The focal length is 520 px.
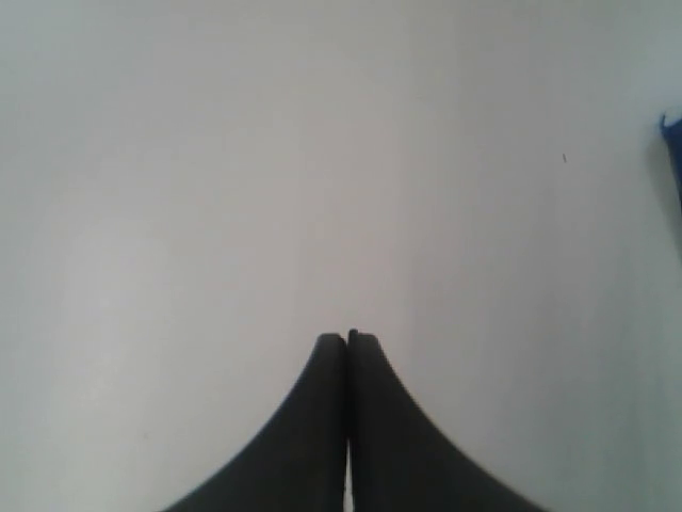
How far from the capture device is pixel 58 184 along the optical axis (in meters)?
0.287

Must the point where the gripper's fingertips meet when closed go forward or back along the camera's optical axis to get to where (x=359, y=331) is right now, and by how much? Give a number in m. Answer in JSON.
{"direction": "forward", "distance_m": 0.171}

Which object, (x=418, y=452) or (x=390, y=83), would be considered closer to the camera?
(x=418, y=452)

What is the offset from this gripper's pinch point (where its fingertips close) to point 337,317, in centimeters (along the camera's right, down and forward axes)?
(-0.3, 1.5, 17.2)

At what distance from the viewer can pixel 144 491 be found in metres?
0.265

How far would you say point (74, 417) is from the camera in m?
0.267

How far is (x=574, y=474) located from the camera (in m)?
0.292

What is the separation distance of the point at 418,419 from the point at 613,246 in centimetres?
28.4

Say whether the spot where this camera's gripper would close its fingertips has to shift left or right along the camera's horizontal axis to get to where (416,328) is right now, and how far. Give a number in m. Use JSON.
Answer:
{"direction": "right", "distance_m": 0.042}

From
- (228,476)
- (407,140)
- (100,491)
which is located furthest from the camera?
(407,140)

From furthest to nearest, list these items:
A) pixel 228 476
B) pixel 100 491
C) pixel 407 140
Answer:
pixel 407 140, pixel 100 491, pixel 228 476

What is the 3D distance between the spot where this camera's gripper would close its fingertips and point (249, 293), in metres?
0.177

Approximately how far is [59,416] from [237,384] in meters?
0.088

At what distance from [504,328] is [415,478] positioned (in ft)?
0.830

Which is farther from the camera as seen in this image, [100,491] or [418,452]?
[100,491]

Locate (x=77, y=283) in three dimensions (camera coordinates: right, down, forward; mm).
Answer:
(-138, 27, 279)

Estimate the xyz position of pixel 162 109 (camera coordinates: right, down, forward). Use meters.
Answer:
(-0.101, -0.070, 0.302)

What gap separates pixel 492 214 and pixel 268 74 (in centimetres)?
15.8

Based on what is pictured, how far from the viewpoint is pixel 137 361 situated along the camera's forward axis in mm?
276

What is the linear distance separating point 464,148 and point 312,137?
0.092 m

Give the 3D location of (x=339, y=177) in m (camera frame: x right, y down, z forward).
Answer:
(0.000, -0.032, 0.307)

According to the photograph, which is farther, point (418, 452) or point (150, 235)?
point (150, 235)

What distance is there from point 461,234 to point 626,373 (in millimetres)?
123

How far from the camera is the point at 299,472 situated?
67mm

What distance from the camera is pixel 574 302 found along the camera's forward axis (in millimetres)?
311

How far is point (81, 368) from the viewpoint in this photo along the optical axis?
27.2 cm

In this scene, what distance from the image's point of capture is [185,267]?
0.944 ft
